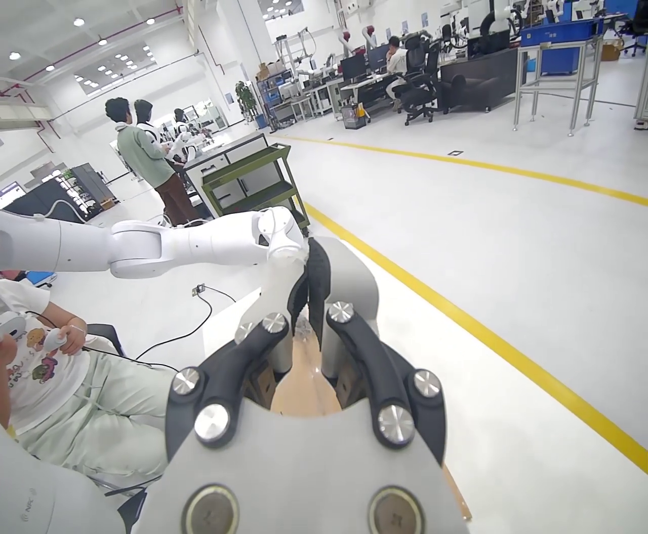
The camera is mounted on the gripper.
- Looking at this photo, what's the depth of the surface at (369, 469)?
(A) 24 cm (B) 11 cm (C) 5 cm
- (C) 5 cm
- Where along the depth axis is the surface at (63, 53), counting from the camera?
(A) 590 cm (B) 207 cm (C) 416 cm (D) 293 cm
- (C) 416 cm
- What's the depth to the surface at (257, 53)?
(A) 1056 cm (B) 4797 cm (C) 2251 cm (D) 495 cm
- (D) 495 cm
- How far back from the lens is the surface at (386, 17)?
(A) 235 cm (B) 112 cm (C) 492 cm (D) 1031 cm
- (C) 492 cm
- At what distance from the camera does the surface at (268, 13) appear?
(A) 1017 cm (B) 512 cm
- (B) 512 cm
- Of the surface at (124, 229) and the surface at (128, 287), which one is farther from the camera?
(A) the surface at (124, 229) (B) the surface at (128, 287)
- (B) the surface at (128, 287)
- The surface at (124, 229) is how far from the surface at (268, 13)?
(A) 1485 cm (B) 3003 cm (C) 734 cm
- (C) 734 cm
